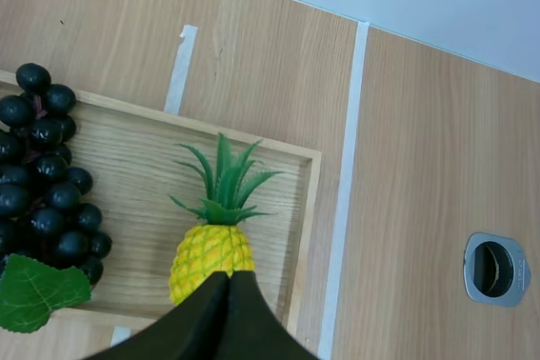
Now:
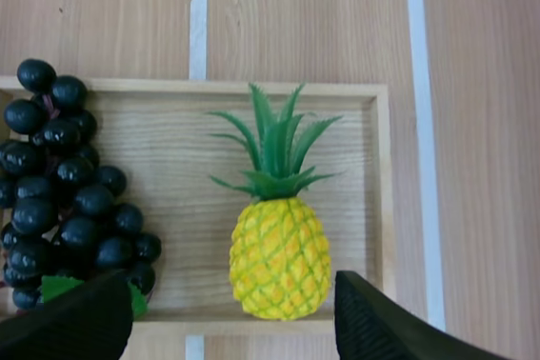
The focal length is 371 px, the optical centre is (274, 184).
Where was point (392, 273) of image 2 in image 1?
[299, 301]
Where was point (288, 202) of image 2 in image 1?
[229, 229]
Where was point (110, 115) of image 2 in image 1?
[89, 124]
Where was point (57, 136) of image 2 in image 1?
[42, 135]
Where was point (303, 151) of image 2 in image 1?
[248, 191]
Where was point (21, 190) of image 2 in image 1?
[2, 175]
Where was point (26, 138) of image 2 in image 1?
[8, 129]
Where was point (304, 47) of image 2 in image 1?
[264, 105]
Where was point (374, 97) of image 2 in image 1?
[311, 159]
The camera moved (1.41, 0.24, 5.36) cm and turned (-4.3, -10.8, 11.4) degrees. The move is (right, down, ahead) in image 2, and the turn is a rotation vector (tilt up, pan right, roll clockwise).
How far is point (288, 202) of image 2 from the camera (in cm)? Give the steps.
Match in image 1: (229, 229)
Lens distortion: small
Without the rotation = (229, 229) rotated by (4.3, 10.8, -11.4) degrees = (306, 202)
Disparity in x = 306 - 288 = 18 px
Pixels from centre = 306 - 274 = 32 px
Depth = (focal length × move right - pixels from centre × move ahead) / disparity = (371 × 1.41 - 32 × 5.36) / 18 = (523.11 - 171.52) / 18 = 351.59 / 18 = 19.5 cm
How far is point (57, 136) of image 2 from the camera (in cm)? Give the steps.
Match in image 1: (42, 135)
Lens distortion: small
Without the rotation = (42, 135) rotated by (4.3, 10.8, -11.4) degrees = (121, 149)
Disparity in x = 121 - 57 = 64 px
Pixels from centre = 121 - 274 = -153 px
Depth = (focal length × move right - pixels from centre × move ahead) / disparity = (371 × 1.41 - (-153) × 5.36) / 64 = (523.11 - (-820.08)) / 64 = 1343.19 / 64 = 21.0 cm
